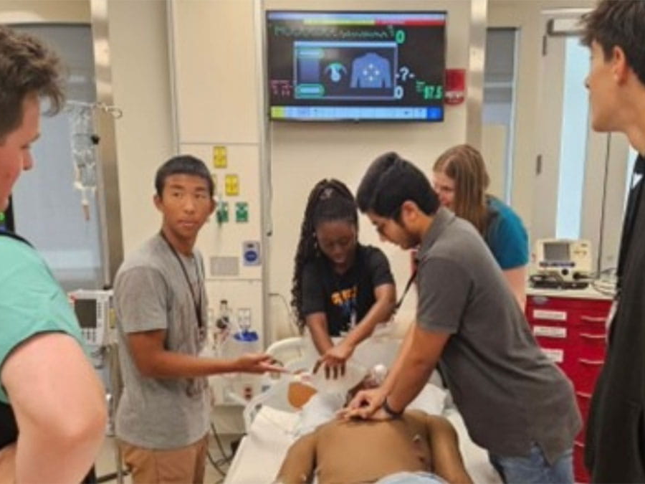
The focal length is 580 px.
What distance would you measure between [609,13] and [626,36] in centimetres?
6

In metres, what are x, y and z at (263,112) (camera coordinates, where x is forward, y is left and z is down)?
(2.98, 0.30, -0.66)

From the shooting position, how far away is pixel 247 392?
3143 millimetres

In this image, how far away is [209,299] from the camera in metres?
3.08

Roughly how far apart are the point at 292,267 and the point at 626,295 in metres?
2.35

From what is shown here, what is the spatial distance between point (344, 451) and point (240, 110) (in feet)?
5.95

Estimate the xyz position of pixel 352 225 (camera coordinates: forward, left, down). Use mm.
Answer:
(2409, -128, -69)

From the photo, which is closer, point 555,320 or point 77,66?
point 555,320

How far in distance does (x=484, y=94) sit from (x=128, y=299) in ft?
7.87

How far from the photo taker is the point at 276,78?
3.01 meters

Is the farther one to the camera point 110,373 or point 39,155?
point 39,155

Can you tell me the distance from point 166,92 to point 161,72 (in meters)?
0.10

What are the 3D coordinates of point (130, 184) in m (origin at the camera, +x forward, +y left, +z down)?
(3.15, 1.01, -0.30)

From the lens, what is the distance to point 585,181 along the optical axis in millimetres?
3286

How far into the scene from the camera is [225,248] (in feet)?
10.00

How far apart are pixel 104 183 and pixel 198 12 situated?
101 centimetres

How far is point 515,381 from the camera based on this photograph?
156 cm

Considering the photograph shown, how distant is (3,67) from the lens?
0.81 m

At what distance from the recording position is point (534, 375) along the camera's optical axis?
1.58 m

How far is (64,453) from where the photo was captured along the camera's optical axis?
749 millimetres

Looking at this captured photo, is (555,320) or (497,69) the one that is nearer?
(555,320)
